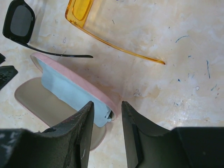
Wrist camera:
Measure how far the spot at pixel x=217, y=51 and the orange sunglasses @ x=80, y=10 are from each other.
Going straight from the spot at pixel x=217, y=51 to the orange sunglasses @ x=80, y=10 covers 20.1 cm.

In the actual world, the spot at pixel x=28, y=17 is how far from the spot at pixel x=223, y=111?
The spot at pixel x=28, y=17 and the spot at pixel x=223, y=111 sit about 34.1 cm from each other.

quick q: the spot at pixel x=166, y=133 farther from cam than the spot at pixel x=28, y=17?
no

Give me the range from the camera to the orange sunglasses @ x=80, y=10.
Judging by eye, the orange sunglasses @ x=80, y=10 are 20.6 cm from the camera.

